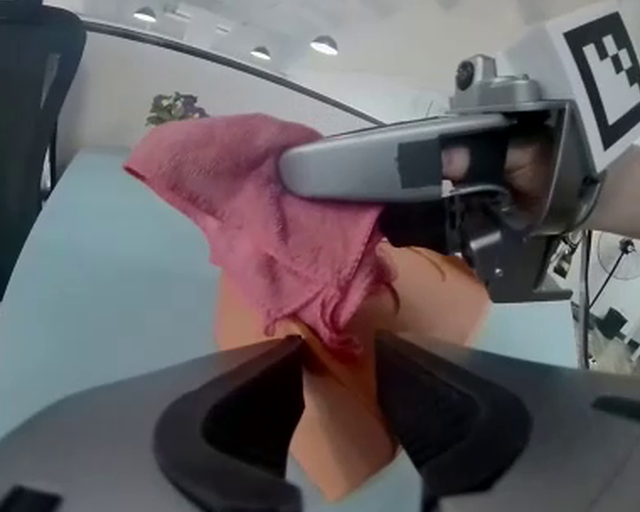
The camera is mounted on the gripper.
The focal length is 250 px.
1. Pixel (x=177, y=110) vs pixel (x=132, y=135), which is nearer the lens? Answer in a sentence.
Pixel (x=177, y=110) is closer.
2. Where along the depth axis is pixel (x=415, y=46), counting from the camera? Tell me briefly.
Looks like 10.1ft.
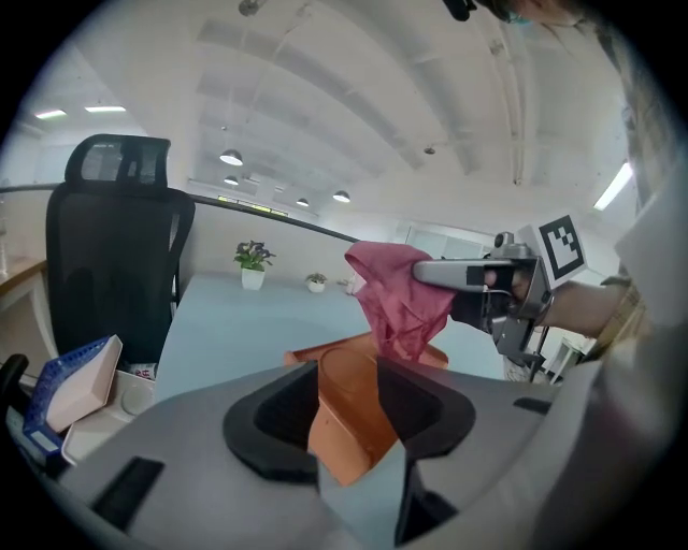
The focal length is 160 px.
3. Pixel (x=323, y=165) vs pixel (x=299, y=196), which is nearer the lens? Answer in a sentence.
Pixel (x=323, y=165) is closer.
4. Where along the depth axis is pixel (x=445, y=223), counting from the camera? Tell me briefly.
Looks like 10.8ft.
